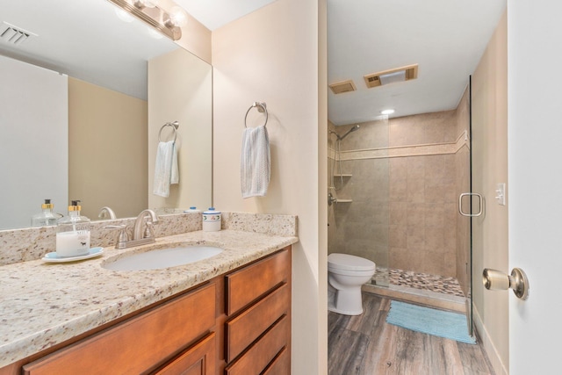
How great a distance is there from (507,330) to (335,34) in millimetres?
2081

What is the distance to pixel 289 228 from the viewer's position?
1299 millimetres

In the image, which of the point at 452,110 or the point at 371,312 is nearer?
the point at 371,312

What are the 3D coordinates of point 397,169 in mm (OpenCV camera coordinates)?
(1612, -243, 3301)

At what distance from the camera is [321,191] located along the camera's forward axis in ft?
4.20

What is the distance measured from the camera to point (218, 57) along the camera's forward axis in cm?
165

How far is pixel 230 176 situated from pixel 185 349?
3.35 feet

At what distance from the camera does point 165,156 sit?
1.43 metres

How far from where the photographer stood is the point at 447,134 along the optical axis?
300 cm

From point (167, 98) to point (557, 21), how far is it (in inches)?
61.9

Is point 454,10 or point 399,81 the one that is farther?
point 399,81

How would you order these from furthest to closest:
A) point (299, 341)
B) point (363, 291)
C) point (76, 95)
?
point (363, 291)
point (299, 341)
point (76, 95)

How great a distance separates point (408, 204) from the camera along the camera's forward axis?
10.6 ft

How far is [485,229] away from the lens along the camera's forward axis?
68.1 inches

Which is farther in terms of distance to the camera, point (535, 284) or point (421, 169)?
point (421, 169)

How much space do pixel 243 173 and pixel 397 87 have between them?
1925 mm

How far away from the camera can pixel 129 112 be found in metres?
1.24

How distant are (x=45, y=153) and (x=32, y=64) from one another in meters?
0.34

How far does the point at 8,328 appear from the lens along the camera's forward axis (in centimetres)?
43

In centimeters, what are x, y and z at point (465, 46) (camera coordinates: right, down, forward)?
(132, -101, 171)

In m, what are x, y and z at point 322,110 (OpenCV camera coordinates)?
(0.22, -0.42, 1.28)

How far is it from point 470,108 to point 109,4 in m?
2.63

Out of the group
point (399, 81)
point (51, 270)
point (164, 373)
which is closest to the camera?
point (164, 373)
